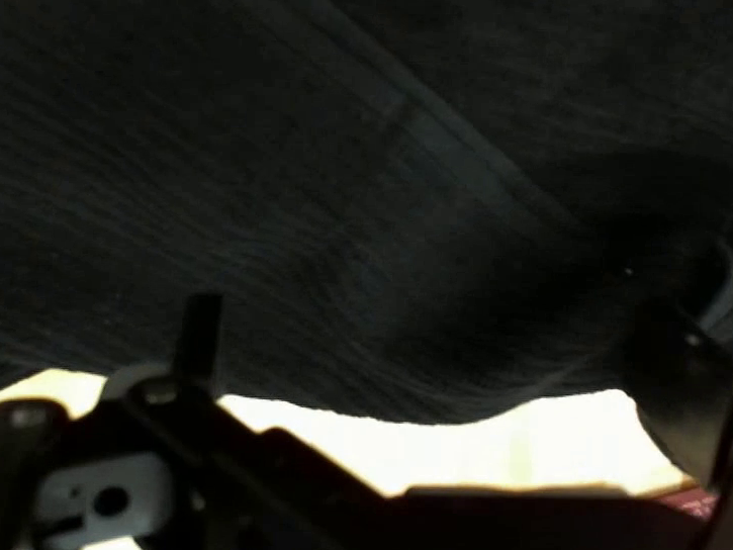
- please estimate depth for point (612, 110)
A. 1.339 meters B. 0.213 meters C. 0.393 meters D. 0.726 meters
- B. 0.213 meters
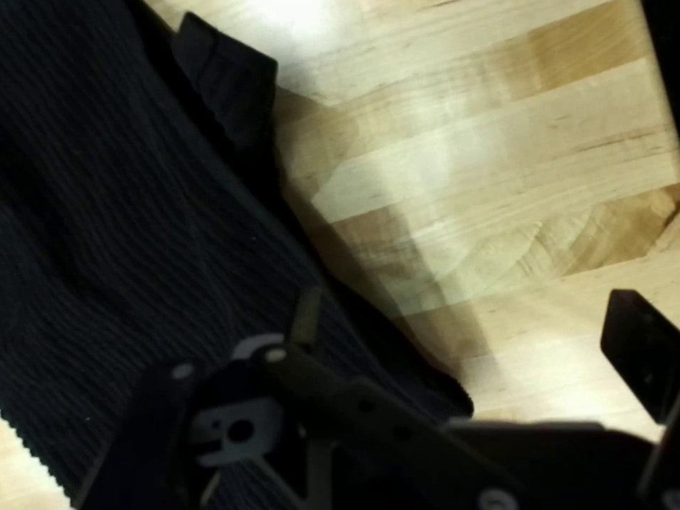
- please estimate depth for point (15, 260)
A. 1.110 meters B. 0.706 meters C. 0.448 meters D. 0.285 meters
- D. 0.285 meters
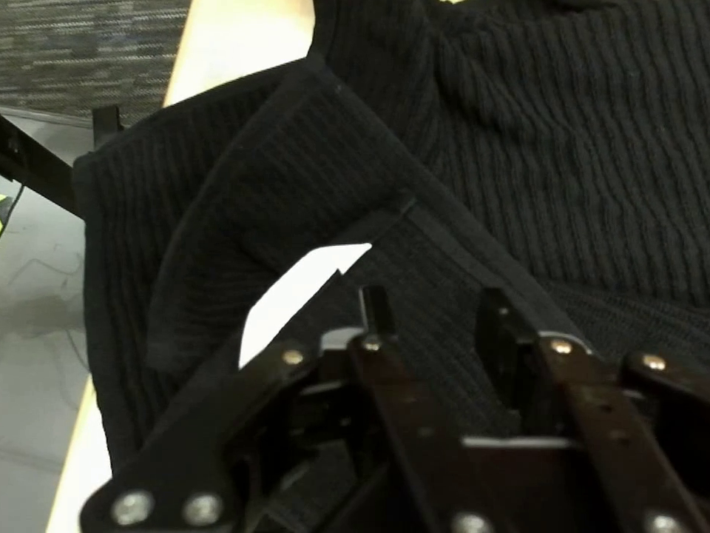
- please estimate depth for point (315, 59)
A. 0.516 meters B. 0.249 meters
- B. 0.249 meters
